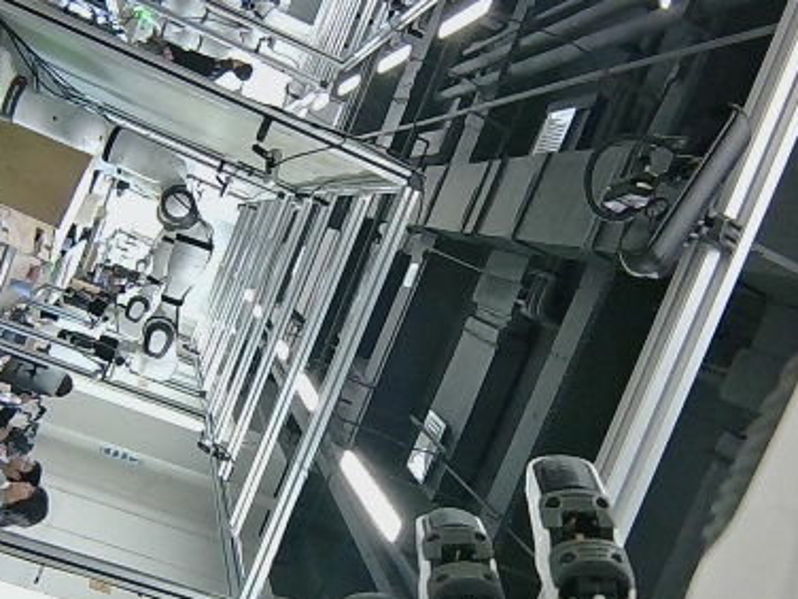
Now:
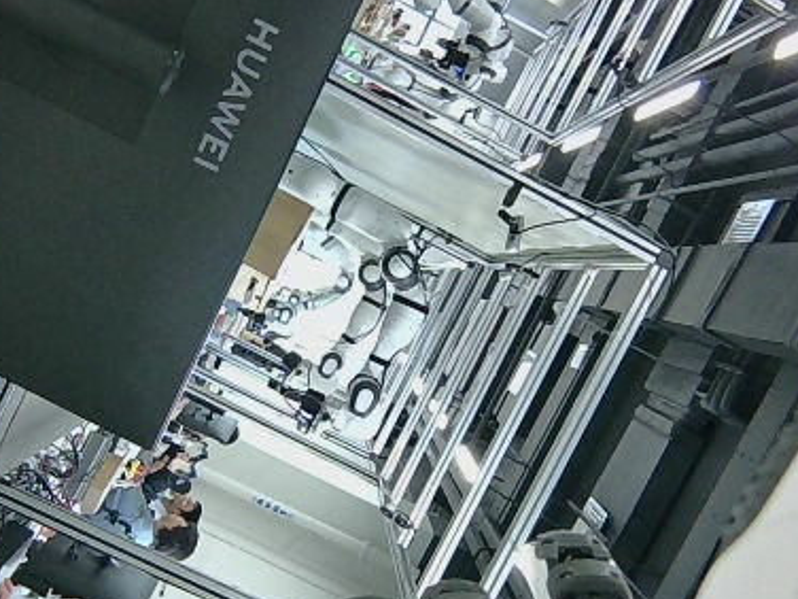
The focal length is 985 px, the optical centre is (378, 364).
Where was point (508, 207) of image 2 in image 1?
[261, 141]
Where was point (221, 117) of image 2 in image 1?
out of view
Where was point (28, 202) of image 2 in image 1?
out of view
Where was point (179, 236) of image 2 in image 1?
out of view
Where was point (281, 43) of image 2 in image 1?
out of view
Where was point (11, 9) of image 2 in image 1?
out of view
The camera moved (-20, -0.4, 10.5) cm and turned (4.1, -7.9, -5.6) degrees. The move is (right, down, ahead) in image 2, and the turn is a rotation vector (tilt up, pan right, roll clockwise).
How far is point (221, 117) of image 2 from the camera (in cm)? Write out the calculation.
Same point in image 1: out of view, so can't triangulate
Estimated depth ≈ 67.4 cm
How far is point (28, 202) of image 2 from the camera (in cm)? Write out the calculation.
Same point in image 1: out of view, so can't triangulate
Estimated depth ≈ 69.6 cm
